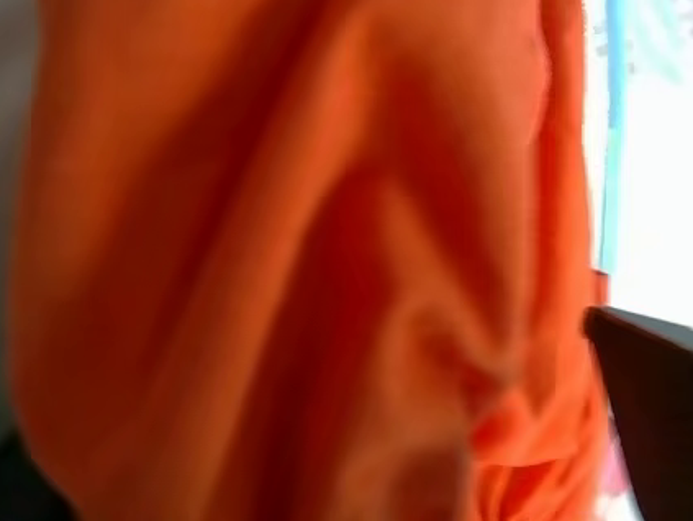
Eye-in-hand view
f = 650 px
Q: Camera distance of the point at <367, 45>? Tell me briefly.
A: The point at <367, 45> appears at a camera distance of 2.6 in.
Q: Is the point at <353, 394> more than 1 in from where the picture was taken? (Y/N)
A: Y.
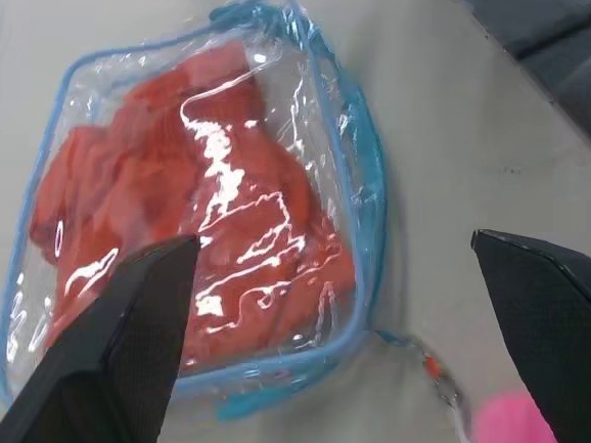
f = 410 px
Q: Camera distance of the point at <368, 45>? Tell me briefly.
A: The point at <368, 45> appears at a camera distance of 10.8 in.
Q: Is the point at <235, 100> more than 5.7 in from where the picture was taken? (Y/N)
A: Y.
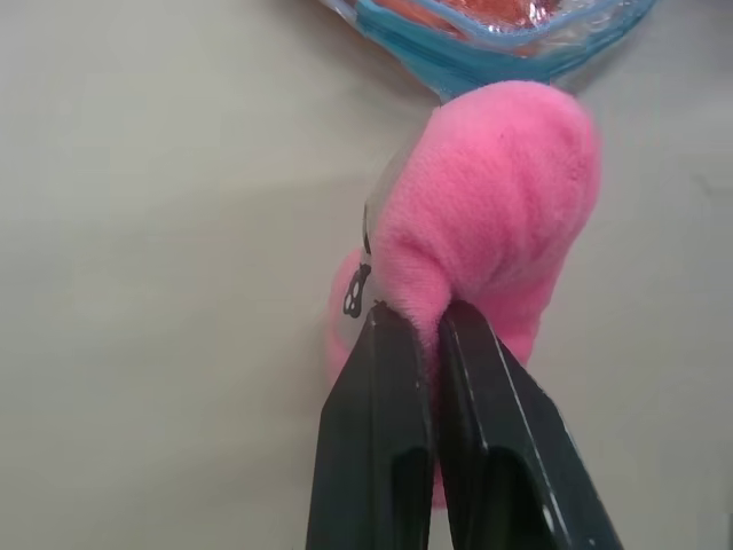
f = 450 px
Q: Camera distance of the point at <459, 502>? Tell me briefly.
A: The point at <459, 502> appears at a camera distance of 2.6 in.
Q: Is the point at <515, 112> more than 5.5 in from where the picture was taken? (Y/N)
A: N.
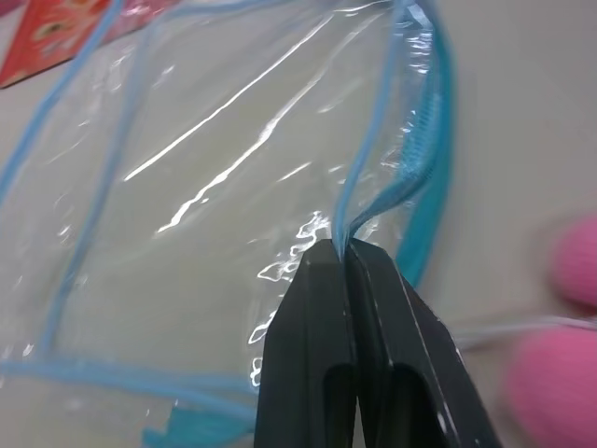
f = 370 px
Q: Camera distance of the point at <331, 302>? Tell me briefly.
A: The point at <331, 302> appears at a camera distance of 2.6 in.
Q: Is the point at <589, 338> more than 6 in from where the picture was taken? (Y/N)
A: N.
